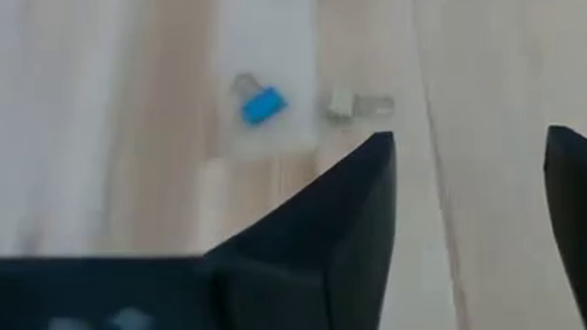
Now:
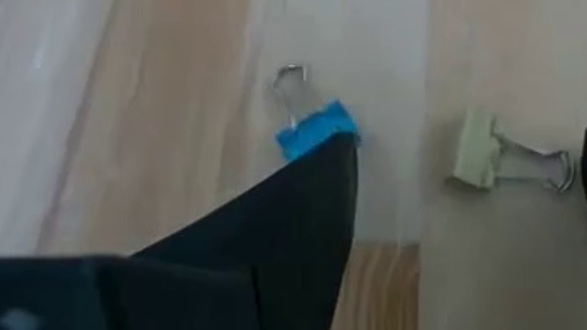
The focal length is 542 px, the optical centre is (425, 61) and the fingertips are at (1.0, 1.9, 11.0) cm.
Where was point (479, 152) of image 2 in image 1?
[344, 102]
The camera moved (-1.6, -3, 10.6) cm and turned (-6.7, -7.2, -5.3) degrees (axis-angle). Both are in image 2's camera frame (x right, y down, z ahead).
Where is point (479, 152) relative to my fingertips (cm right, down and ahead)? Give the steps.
Same point in image 1: (344, 102)
Lens distortion: small
Without the rotation = (344, 102) rotated by (6.7, 7.2, 5.3) degrees = (412, 34)
Disparity in y = 34 - 152 = -118 px
Pixels from centre = 34 - 61 = -27 px
Depth = (focal length · move down - pixels from centre · move ahead) / disparity = (542 · (-3) - (-27) · 10.6) / (-118) = (-1626 - (-286.2)) / (-118) = -1339.8 / (-118) = 11.4 cm
Right of the camera = (x - centre x) · depth / focal length = (479 - 425) · 11.4 / 542 = 1.1 cm
Down from the camera = (y - centre y) · depth / focal length = (152 - 61) · 11.4 / 542 = 1.9 cm
From the fingertips = (right, down, depth) - fingertips = (1.1, 1.9, 11.4) - (1.0, 1.9, 11.0) = (0.1, 0.0, 0.4) cm
Would closing now pinch that exact spot? yes
